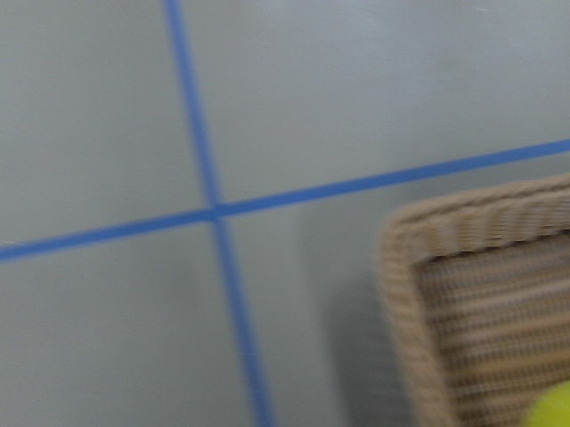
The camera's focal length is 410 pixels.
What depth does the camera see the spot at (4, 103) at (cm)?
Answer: 33.3 cm
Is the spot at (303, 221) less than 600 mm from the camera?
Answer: yep
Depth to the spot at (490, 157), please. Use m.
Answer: 0.340 m
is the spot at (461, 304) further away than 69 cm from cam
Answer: nope
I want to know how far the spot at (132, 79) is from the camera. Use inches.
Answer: 13.4 in
